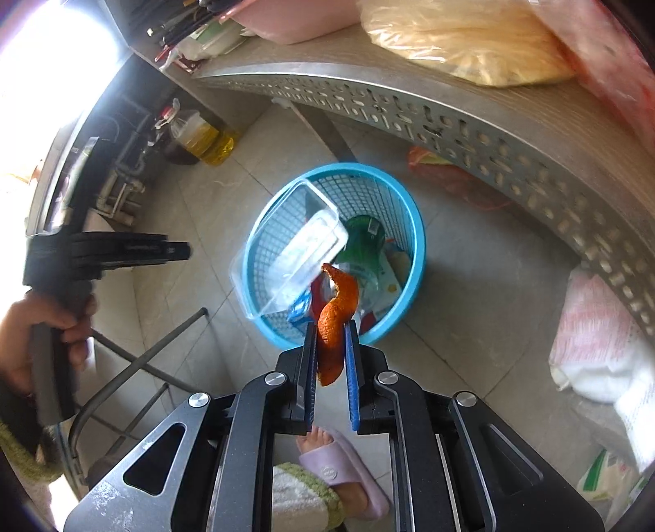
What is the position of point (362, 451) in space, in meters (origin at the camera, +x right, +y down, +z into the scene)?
(0.053, 0.349, 0.388)

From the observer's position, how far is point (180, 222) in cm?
93.5

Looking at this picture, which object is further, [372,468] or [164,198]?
[164,198]

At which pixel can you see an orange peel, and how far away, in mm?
[333,323], 114 mm

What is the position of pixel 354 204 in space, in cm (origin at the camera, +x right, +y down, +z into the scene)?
(3.2, -10.4, 39.8)

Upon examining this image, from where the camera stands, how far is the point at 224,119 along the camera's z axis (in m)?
0.80

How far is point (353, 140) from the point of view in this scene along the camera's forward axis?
592 mm

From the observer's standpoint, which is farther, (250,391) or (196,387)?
(196,387)

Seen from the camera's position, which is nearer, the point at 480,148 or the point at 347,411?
the point at 480,148

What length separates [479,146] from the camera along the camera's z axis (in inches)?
4.47

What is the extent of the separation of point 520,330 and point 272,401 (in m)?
0.43

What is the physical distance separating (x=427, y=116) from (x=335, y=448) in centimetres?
50.0

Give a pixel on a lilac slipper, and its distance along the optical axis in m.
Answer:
(348,471), 0.350 m

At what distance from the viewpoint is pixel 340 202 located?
0.40 meters

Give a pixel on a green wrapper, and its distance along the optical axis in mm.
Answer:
(364, 242), 344 mm

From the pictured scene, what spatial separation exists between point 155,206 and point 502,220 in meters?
1.62

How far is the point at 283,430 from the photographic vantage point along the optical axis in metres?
0.06

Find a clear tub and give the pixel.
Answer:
(299,253)

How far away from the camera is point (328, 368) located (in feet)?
0.35

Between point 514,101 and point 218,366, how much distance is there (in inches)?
29.85

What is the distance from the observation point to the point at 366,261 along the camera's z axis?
0.32m
